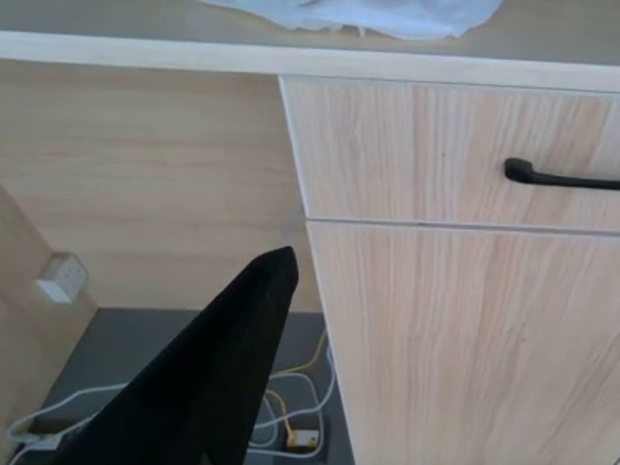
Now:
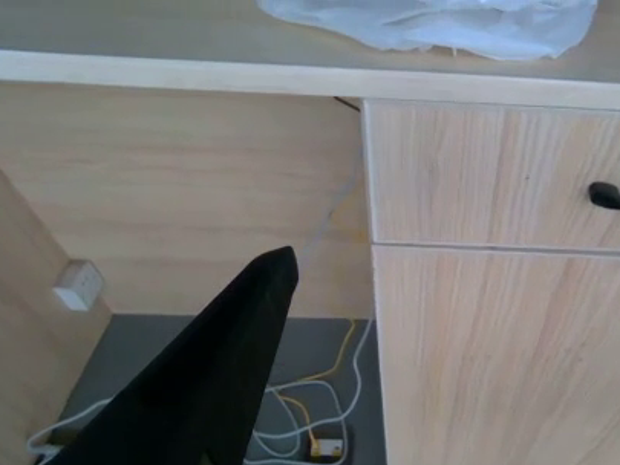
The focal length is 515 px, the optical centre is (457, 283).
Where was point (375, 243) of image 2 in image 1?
[308, 220]
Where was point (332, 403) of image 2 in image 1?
[310, 394]
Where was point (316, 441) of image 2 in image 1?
[292, 431]
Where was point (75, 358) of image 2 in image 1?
[59, 350]
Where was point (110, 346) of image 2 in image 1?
[94, 339]
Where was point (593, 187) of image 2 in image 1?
[507, 163]
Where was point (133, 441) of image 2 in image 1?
on the gripper
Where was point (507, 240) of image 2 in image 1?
[434, 217]
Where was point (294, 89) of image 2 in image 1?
[211, 66]
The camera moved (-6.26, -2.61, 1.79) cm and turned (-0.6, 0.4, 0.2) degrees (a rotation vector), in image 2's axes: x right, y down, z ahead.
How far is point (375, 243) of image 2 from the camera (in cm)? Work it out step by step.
In image 1: (308, 220)
Lens distortion: small
Corrected for the turn = (308, 220) rotated by (0.6, -0.4, -0.2) degrees = (304, 215)
Shift in x = 304 − 375 = -71 px
Pixels from centre = 304 − 457 = -153 px
Depth = (focal length × move right − pixels from centre × move ahead) / shift = (515 × (-6.26) − (-153) × 1.79) / (-71) = (-3223.9 − (-273.87)) / (-71) = -2950.03 / (-71) = 41.5 cm
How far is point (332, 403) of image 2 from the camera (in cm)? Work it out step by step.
In image 1: (310, 394)
Lens distortion: small
Corrected for the turn = (310, 394) rotated by (0.6, -0.4, -0.2) degrees = (307, 389)
Shift in x = 307 − 332 = -25 px
Pixels from centre = 307 − 457 = -150 px
Depth = (focal length × move right − pixels from centre × move ahead) / shift = (515 × (-6.26) − (-150) × 1.79) / (-25) = (-3223.9 − (-268.5)) / (-25) = -2955.4 / (-25) = 118.2 cm
